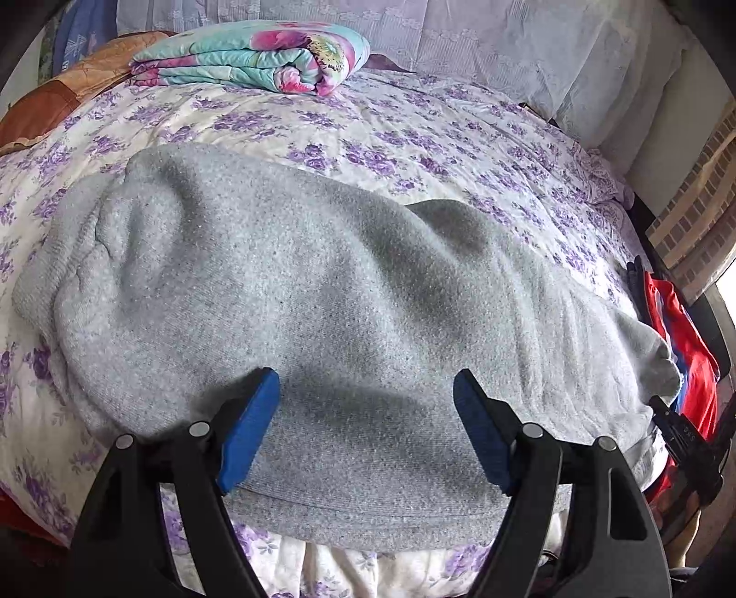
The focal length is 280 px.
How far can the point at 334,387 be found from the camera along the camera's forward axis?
0.12 meters

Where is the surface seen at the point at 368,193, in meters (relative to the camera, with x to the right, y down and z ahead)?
(0.002, -0.070, 0.175)

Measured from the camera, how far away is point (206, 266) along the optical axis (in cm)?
10.6

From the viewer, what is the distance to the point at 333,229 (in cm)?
14.9

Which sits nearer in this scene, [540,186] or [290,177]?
[290,177]

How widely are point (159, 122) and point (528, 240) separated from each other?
472 millimetres

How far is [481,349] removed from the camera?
0.468 feet

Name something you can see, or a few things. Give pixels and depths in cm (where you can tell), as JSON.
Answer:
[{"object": "orange pillow", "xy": [60, 97]}, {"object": "folded floral quilt", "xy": [258, 58]}, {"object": "grey fleece pants", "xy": [322, 295], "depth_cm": 13.2}]

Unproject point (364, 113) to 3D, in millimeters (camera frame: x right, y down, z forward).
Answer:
(-3, -296, 377)

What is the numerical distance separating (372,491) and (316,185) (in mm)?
164

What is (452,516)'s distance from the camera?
9.4 centimetres

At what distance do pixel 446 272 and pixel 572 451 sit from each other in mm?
112

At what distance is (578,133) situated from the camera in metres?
0.60

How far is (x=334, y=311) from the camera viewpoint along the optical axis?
0.428 feet

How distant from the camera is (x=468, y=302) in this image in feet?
0.48

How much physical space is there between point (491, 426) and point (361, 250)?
0.361ft

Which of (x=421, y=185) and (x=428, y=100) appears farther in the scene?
(x=428, y=100)

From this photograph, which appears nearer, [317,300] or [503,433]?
[503,433]
